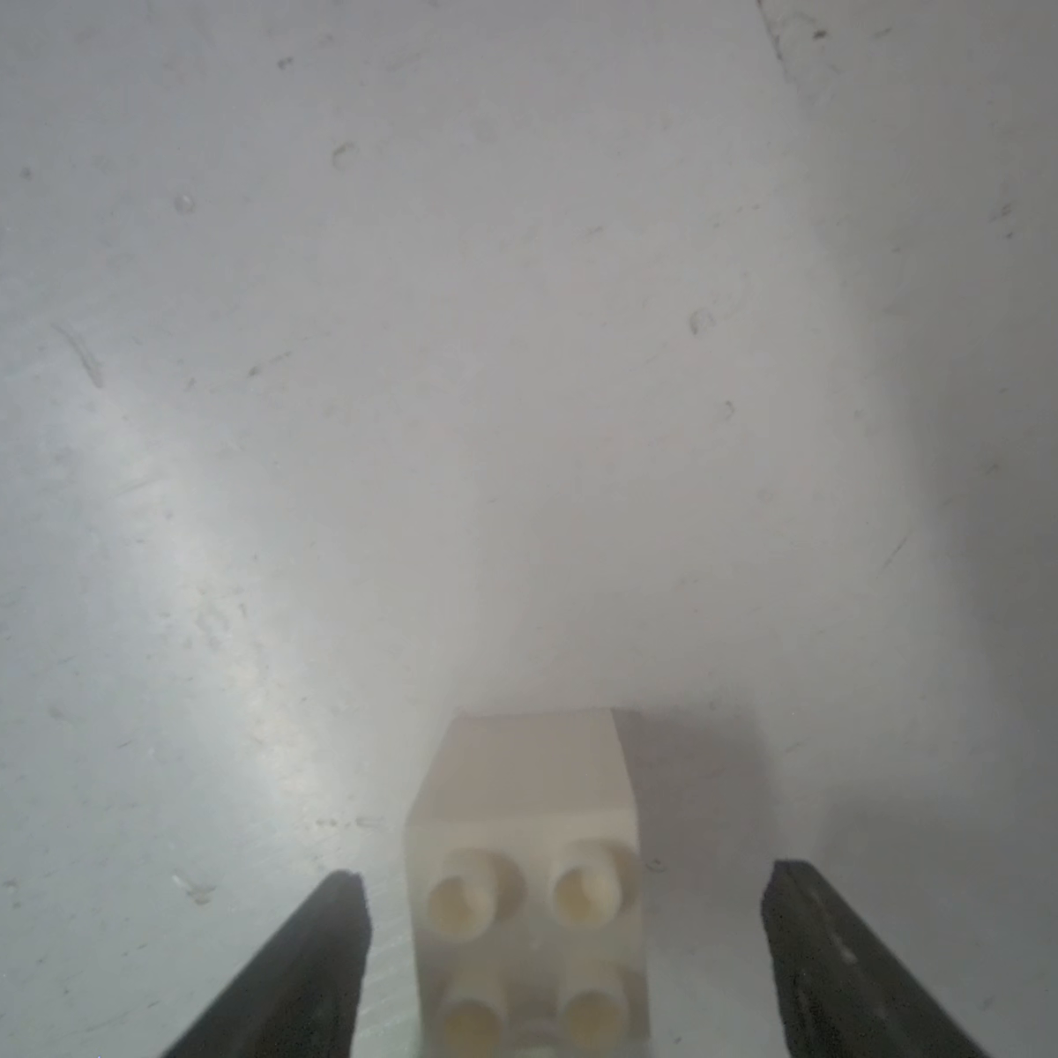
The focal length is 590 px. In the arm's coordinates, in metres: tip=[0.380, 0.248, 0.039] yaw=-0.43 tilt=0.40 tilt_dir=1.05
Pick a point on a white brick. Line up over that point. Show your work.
White brick: pixel (528, 896)
Going straight down, the gripper lands at: (533, 883)
Offset right in the picture ~ -0.002 m
Offset up in the picture ~ 0.007 m (measured in the arm's xy plane; from this camera angle, the point appears below the landing spot)
Picture right, in the arm's axes = (cos(yaw), sin(yaw)) = (cos(-0.43), sin(-0.43)) = (0.909, -0.417)
Picture up, in the arm's axes = (-sin(yaw), cos(yaw)) = (0.417, 0.909)
Move = offset right * picture right + offset up * picture up = -0.002 * (0.909, -0.417) + 0.007 * (0.417, 0.909) = (0.001, 0.007) m
Goal = tip + move = (0.380, 0.248) + (0.001, 0.007) = (0.381, 0.255) m
Distance to move = sqrt(0.001**2 + 0.007**2) = 0.007 m
Lined up already (within 0.02 m)? 0.007 < 0.02, so yes
